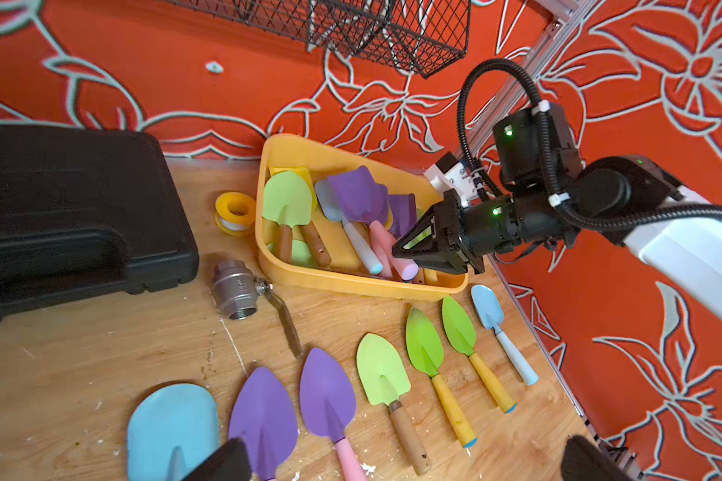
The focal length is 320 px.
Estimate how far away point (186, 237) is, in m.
0.365
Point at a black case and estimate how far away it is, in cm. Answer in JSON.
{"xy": [42, 210], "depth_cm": 30.8}
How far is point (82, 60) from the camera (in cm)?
35.7
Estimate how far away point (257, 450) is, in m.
0.352
